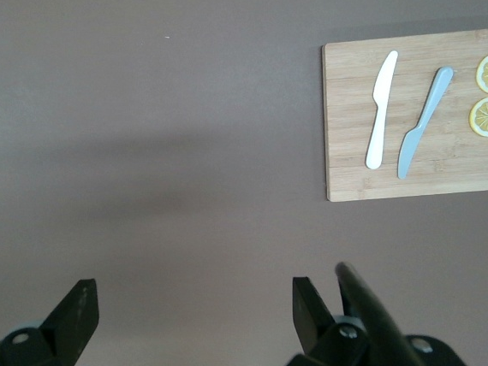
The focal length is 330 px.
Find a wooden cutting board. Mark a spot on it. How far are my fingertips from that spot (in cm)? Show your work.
Where the fingertips would meet: pixel (194, 282), depth ≈ 16.4 cm
Wooden cutting board: pixel (449, 164), depth ≈ 49.8 cm
Ahead = object depth - fingertip depth = 49.8 - 16.4 = 33.4 cm
Right of the fingertips ≈ 36.5 cm
Down from the fingertips ≈ -5.6 cm
Total distance = sqrt(ahead^2 + right^2 + down^2) = sqrt(33.4^2 + 36.5^2 + (-5.6)^2) = 49.8 cm
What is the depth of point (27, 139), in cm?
51.8
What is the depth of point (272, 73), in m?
0.495
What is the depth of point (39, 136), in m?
0.517
